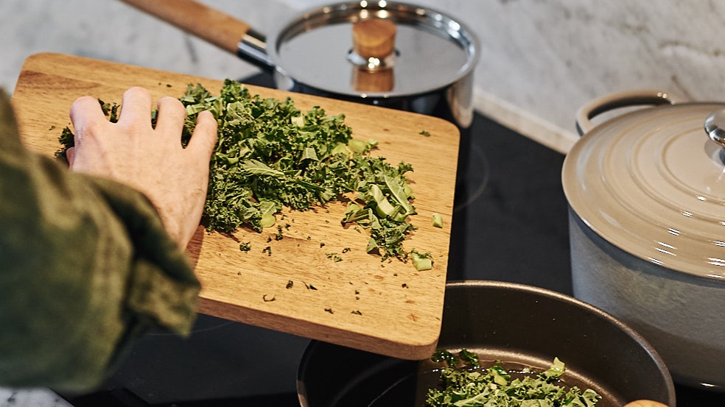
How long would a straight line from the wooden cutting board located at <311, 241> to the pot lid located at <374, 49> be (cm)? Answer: 29.5 centimetres.
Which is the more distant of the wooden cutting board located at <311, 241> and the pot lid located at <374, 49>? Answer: The pot lid.
